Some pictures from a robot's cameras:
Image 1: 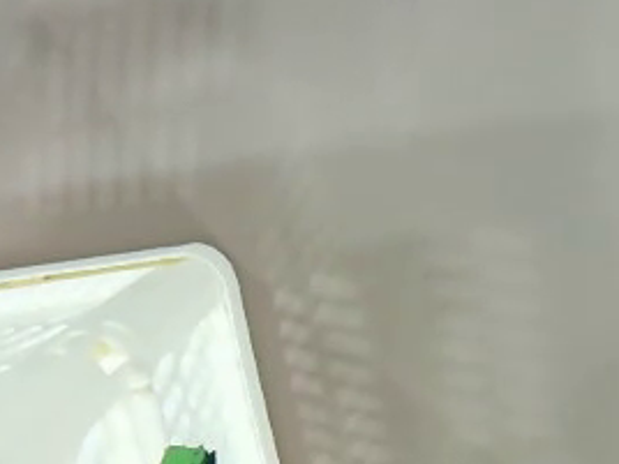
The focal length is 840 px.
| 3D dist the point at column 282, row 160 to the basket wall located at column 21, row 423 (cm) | 14.6 |
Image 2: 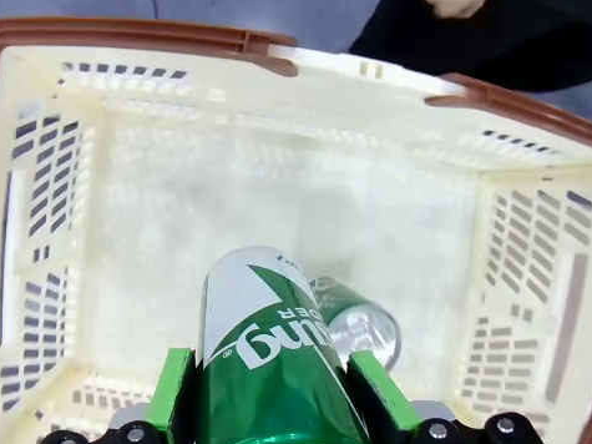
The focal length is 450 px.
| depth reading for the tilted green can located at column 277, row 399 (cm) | 10.8 |
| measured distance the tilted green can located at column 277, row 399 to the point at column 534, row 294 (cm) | 28.2 |
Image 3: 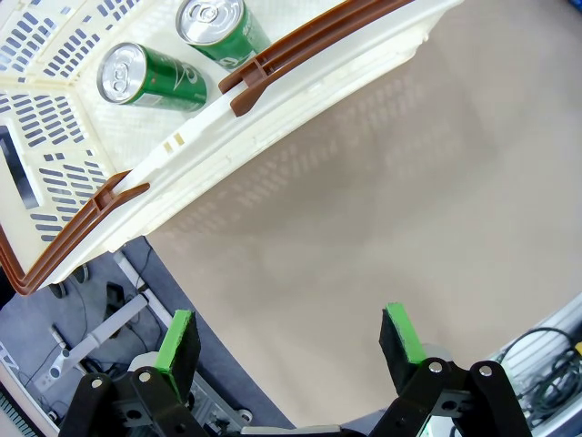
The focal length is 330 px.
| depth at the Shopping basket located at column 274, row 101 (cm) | 16.7 |
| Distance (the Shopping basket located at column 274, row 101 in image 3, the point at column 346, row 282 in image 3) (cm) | 24.7 |
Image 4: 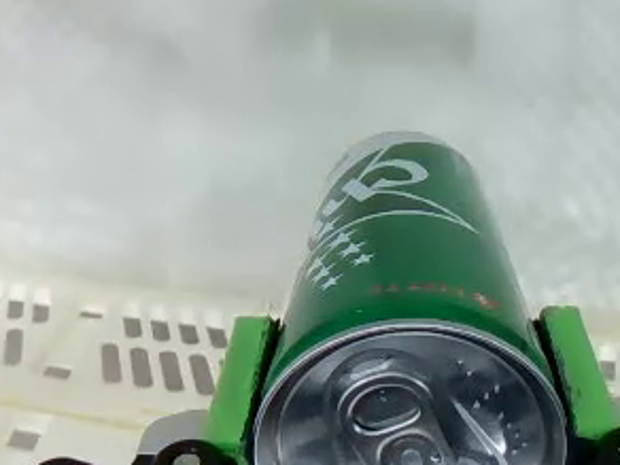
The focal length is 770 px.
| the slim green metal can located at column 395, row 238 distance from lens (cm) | 14.2 |
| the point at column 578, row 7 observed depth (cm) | 26.8 |
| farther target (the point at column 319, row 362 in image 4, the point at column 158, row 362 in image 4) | point at column 158, row 362 in image 4 |
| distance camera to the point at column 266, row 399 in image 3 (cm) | 151.5 |
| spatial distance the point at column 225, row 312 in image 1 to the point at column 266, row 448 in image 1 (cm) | 6.1 |
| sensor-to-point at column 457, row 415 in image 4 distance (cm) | 11.7 |
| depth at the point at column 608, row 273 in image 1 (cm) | 27.8 |
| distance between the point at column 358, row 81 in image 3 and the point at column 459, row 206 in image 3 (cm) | 16.9 |
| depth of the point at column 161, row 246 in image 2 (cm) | 37.7 |
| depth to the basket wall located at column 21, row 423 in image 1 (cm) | 18.1 |
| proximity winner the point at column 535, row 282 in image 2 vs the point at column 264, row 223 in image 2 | point at column 535, row 282 in image 2 |
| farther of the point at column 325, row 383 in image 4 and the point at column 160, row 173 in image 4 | point at column 160, row 173 in image 4 |
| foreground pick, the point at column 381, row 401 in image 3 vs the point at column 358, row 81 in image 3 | point at column 358, row 81 in image 3 |
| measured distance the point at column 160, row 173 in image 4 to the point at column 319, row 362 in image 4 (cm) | 20.4 |
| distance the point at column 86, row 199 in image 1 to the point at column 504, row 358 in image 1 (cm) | 17.0 |
